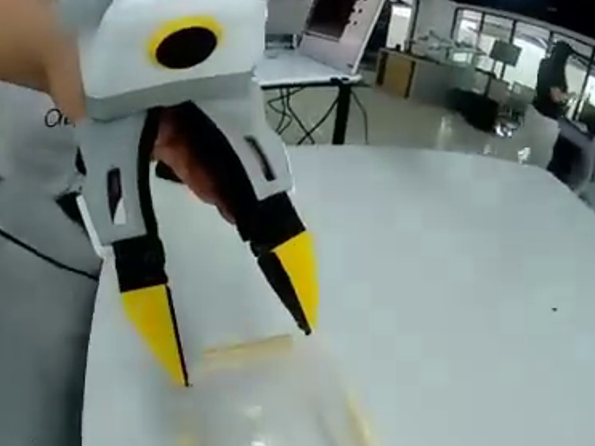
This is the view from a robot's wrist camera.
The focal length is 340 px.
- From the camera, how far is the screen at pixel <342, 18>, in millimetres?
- 690 millimetres.
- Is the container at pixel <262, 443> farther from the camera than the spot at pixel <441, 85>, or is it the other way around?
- The spot at pixel <441, 85>.
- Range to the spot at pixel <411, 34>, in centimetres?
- 463.7 centimetres.
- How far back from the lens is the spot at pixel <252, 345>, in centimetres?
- 29.6 centimetres.
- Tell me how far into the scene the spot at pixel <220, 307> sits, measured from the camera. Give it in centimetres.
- 33.1 centimetres.
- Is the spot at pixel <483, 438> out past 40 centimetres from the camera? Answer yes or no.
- No.
